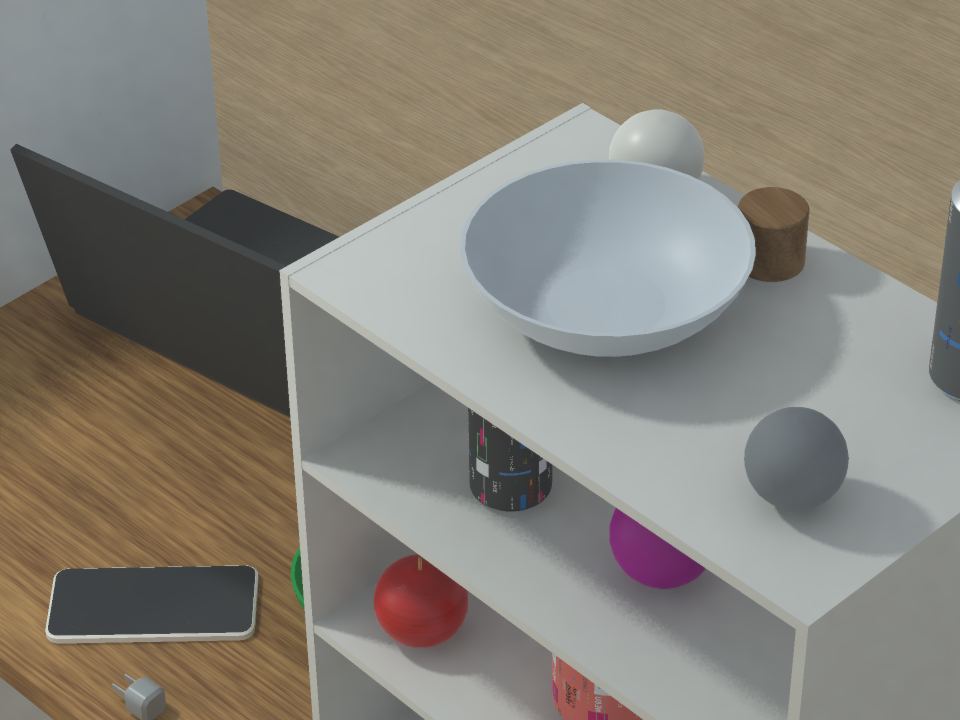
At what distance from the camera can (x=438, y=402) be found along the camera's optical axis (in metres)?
1.74

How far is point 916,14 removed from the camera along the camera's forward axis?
4118 millimetres

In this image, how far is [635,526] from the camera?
1.56 meters

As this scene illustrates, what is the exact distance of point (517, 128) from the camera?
12.734 feet

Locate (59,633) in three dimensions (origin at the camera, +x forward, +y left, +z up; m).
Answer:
(1.998, 0.323, -0.210)

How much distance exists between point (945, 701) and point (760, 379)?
221 millimetres

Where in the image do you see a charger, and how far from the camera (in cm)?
(143, 697), 192.2 cm

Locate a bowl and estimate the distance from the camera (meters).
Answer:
(607, 255), 1.604 meters

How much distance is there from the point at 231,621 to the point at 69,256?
0.41m

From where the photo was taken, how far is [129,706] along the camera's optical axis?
6.341ft

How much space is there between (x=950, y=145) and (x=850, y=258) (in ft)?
7.51

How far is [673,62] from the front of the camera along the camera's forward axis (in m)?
4.02

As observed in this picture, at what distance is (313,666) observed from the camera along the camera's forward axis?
182.0cm

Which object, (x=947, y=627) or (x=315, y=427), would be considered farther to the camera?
(x=315, y=427)

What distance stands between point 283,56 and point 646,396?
8.570 ft

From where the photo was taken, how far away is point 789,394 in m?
1.51

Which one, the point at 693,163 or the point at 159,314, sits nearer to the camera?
the point at 693,163

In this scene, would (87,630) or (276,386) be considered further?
(276,386)

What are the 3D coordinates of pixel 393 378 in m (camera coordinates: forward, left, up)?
(1.725, 0.057, -0.012)
